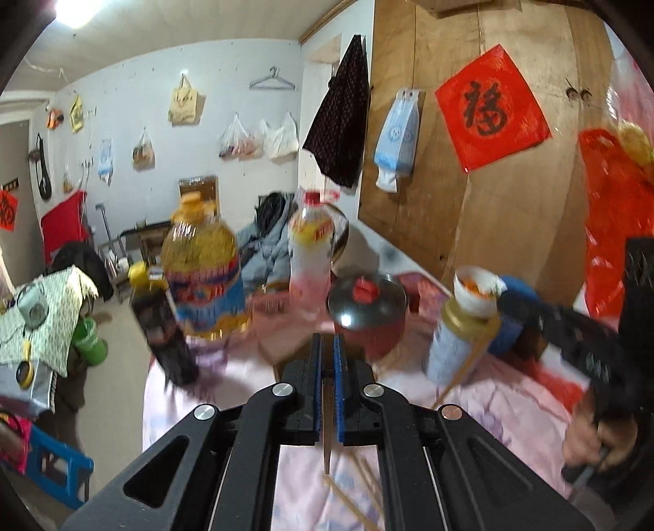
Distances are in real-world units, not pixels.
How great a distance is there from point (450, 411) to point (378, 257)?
1.178m

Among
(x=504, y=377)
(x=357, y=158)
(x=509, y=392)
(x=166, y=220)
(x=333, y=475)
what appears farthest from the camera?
(x=166, y=220)

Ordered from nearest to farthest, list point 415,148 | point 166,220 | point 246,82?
point 415,148 < point 246,82 < point 166,220

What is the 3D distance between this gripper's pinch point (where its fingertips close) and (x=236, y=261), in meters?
0.394

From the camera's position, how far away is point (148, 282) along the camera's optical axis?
1.085 feet

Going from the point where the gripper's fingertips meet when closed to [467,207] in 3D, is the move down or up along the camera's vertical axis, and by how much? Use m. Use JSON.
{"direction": "up", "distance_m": 0.251}

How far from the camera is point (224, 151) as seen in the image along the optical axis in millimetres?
1924

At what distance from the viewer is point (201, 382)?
0.443m

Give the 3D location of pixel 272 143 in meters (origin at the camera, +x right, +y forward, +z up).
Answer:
(-0.503, 2.012, 1.219)

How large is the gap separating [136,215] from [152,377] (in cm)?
223.6

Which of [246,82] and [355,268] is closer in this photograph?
[355,268]

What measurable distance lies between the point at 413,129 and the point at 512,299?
858 mm

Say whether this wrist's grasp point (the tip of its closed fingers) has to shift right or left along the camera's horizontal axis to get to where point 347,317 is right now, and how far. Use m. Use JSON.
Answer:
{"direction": "right", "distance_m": 0.036}

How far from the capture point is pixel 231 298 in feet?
1.577

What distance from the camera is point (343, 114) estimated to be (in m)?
0.998

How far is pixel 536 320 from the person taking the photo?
0.124 m

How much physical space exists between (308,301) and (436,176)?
60.7cm

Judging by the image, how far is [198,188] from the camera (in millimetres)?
2020

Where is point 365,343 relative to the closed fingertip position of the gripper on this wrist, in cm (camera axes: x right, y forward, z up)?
(7.4, 35.4, -9.5)

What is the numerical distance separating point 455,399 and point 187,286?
586mm

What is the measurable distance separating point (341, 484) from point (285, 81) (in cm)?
263.4

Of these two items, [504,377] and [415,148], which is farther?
[415,148]

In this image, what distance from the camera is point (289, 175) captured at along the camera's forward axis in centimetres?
231.6

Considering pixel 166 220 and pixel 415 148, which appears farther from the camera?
pixel 166 220

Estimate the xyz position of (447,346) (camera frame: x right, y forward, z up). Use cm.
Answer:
(23.0, 43.4, -13.3)

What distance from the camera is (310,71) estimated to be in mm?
1674

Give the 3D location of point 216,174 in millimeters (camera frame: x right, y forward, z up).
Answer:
(-1045, 2041, 973)
